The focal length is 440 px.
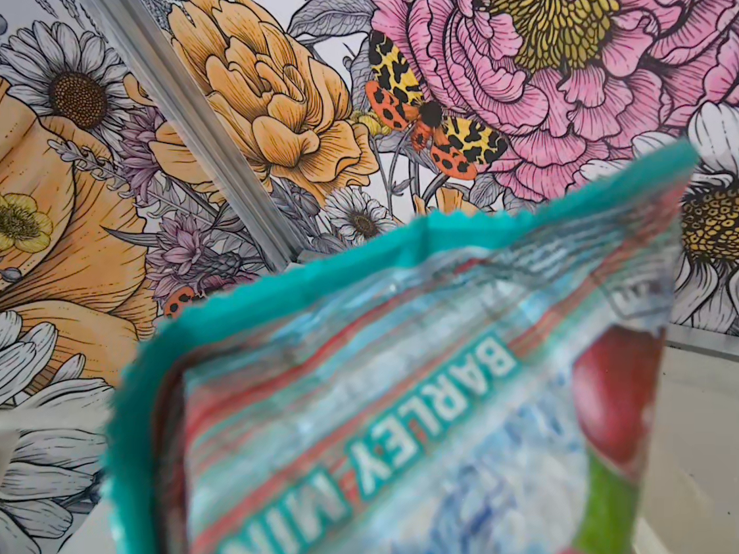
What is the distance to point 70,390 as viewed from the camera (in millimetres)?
605

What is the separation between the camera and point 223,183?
27.87 inches

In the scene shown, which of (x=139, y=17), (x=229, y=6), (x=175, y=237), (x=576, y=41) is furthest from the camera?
(x=175, y=237)

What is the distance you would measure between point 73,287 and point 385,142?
1.311 feet

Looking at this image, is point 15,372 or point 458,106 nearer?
point 458,106

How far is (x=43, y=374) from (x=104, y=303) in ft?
0.309

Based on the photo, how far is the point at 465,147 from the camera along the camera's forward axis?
44.0 centimetres

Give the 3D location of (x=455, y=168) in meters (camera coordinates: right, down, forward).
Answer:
(0.094, -0.106, 0.466)

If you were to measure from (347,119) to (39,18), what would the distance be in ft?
1.048

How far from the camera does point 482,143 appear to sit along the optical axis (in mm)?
423

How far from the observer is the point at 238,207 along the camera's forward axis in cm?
73.3

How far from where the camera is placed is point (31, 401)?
22.71 inches

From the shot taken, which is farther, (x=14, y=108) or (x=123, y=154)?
(x=123, y=154)

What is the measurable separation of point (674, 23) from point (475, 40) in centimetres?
14.7

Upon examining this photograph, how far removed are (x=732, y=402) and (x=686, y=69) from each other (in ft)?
0.905

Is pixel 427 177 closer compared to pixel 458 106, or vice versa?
pixel 458 106

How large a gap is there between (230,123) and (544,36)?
1.487 ft

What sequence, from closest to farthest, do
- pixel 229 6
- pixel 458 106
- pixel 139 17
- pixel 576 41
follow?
pixel 576 41 < pixel 458 106 < pixel 229 6 < pixel 139 17

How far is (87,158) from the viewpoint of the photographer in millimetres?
585

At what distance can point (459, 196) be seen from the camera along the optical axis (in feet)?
1.612

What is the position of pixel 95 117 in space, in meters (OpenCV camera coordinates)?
(-0.303, -0.169, 0.587)

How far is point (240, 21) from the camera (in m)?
0.506

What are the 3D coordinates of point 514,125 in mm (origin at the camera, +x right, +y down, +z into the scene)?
(133, -128, 389)
